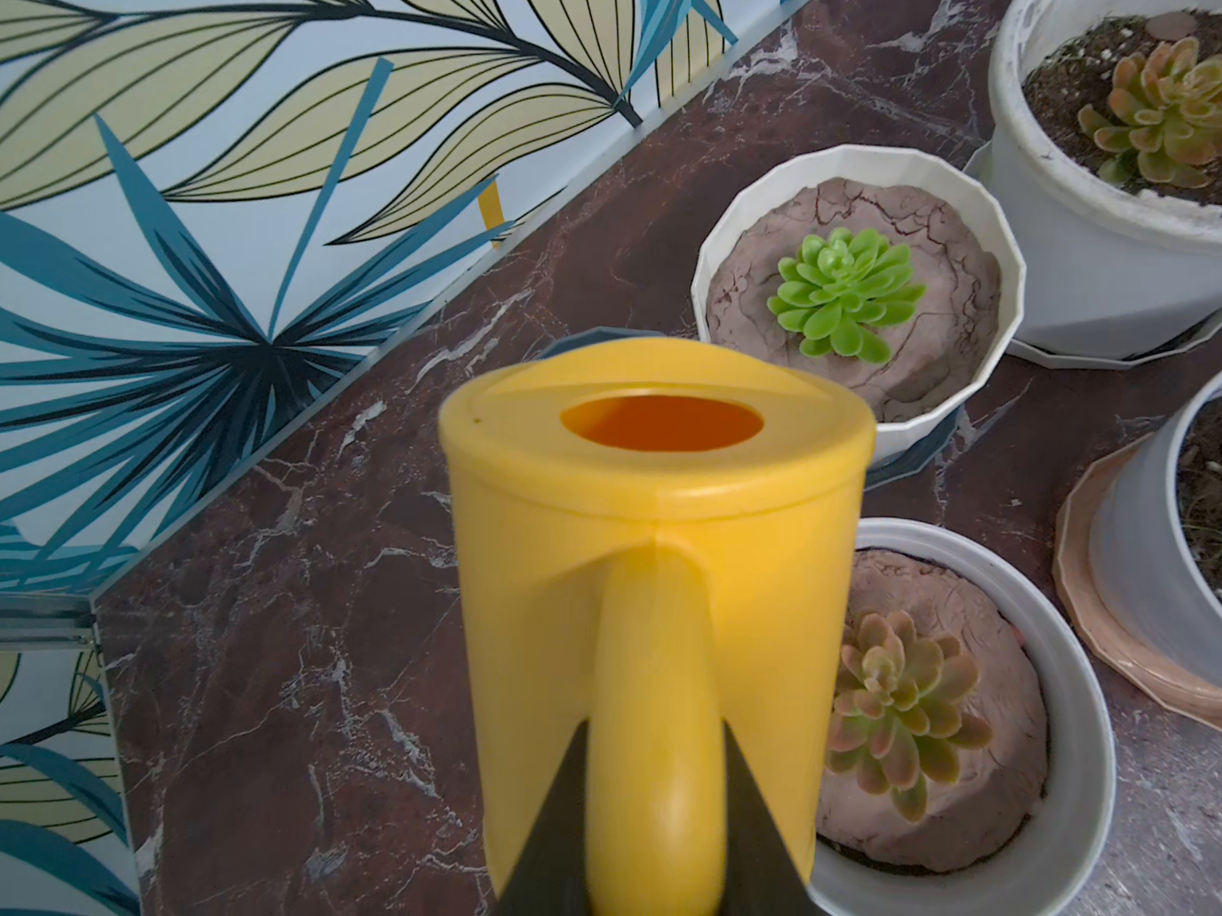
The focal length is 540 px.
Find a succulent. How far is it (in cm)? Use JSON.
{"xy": [902, 725], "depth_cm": 19.2}
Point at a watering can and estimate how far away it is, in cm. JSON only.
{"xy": [659, 467], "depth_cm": 8.3}
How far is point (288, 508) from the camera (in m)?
0.438
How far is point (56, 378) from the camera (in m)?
0.356
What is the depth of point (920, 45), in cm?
41.2
